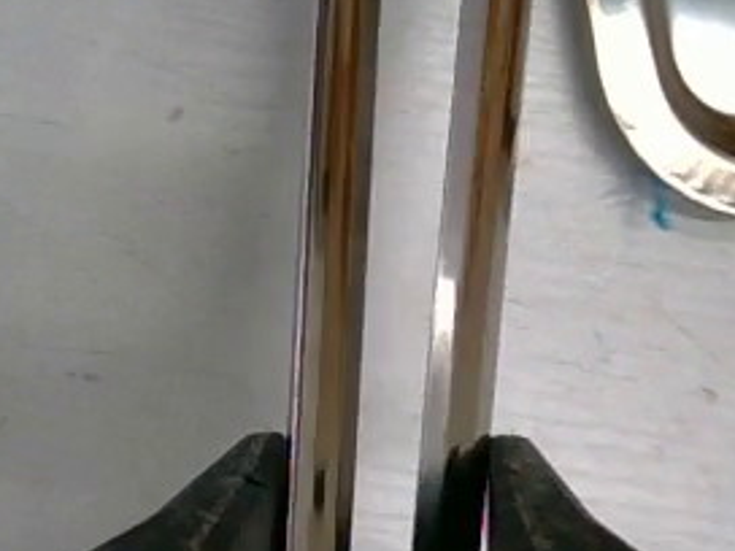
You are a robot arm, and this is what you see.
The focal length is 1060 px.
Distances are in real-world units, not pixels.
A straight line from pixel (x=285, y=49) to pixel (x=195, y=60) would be 1.7 centimetres long.
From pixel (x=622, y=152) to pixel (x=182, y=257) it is 9.0 centimetres.
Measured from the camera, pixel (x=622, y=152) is 21.5 centimetres away.
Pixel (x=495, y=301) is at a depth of 20.9 centimetres.
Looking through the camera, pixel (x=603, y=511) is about 22.3 centimetres away.
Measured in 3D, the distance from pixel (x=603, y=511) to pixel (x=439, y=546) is 8.5 centimetres.
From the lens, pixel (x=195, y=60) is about 20.4 centimetres away.
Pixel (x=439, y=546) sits 15.0 centimetres from the camera.
